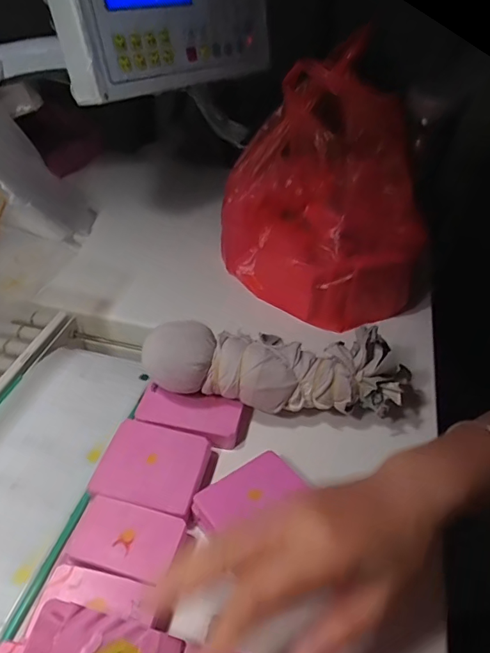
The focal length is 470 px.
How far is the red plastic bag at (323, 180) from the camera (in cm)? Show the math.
Opposite edges: (357, 31), (357, 328)
Real span ≈ 31.6 cm
Apparent span = 328 - 31 = 297 px
Depth = focal length * real span / apparent span = 470 * 31.6 / 297 = 50.0 cm
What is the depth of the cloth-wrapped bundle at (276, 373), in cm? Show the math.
Opposite edges: (142, 366), (411, 373)
Real span ≈ 22.9 cm
Apparent span = sqrt((411 - 142)^2 + (373 - 366)^2) = 269 px
Depth = focal length * real span / apparent span = 470 * 22.9 / 269 = 40.0 cm
